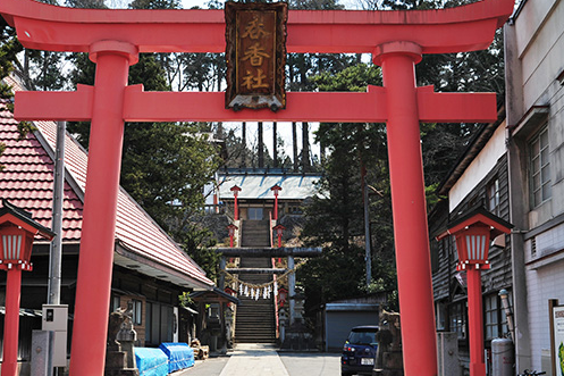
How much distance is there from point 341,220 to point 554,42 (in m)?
29.7

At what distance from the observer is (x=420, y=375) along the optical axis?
11.5 metres

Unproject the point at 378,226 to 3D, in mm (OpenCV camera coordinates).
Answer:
(5768, 2311, 41591)

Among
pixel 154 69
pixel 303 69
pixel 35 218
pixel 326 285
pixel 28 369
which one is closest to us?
pixel 28 369

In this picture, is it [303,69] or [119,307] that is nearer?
[119,307]

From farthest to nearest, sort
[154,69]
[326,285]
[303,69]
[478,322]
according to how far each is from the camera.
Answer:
1. [303,69]
2. [326,285]
3. [154,69]
4. [478,322]

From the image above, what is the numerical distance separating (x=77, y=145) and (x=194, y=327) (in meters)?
15.8

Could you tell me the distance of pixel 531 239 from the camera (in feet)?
43.3

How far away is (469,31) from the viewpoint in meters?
12.6

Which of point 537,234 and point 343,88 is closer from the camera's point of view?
point 537,234

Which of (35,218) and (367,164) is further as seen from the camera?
(367,164)

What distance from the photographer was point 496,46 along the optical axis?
36.1m

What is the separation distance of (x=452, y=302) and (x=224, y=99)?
13.5m

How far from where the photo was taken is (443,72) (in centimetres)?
3977

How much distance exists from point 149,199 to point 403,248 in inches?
740

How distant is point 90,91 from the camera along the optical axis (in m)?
12.1

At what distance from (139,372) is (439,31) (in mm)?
9918

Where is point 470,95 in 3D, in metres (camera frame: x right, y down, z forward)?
(3.33, -1.63, 12.36)

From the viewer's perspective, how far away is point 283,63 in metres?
12.2

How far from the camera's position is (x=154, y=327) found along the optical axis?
22.0m

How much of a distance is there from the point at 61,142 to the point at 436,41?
23.3ft

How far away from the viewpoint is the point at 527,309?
1358cm

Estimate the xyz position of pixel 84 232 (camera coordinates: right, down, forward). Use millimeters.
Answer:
(-3378, 757, 11656)
